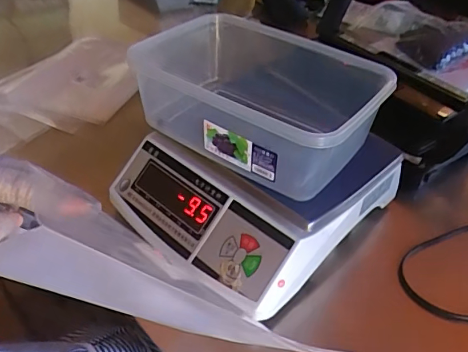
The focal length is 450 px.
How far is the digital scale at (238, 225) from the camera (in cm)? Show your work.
Edges: (110, 194), (396, 194)
Physical size ≈ 36.5 cm
Apparent size = 396 - 110 = 286 px
Depth = focal length × physical size / apparent size = 450 × 36.5 / 286 = 57.4 cm
